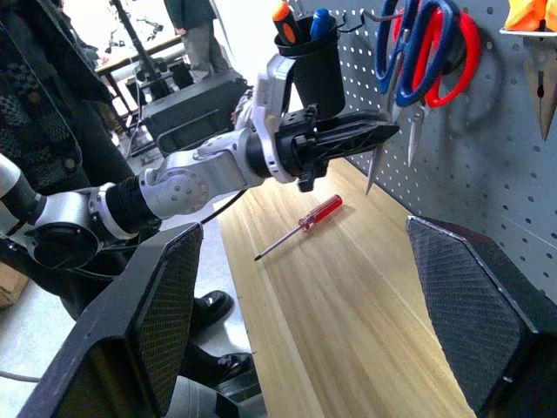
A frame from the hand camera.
I'm wondering how far the spot at [367, 226] is from the spot at [265, 386]. In centimetres, please. -> About 26.9cm
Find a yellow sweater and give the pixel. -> Not in frame
Is a small red-handled screwdriver visible? Write 1 for yes and 0 for no. -> 1
